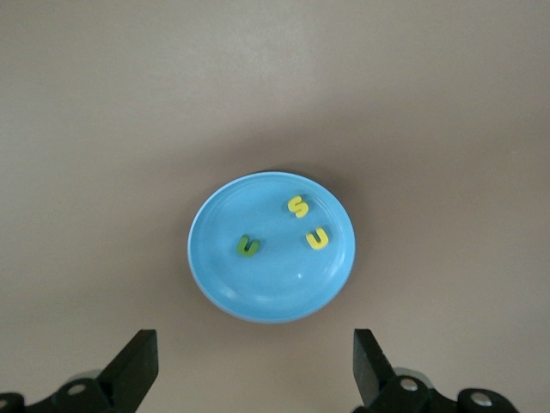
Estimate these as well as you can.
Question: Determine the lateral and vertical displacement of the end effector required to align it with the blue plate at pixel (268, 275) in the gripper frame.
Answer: Left by 0.002 m, down by 0.043 m.

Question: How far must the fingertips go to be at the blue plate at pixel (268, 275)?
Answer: Approximately 0.260 m.

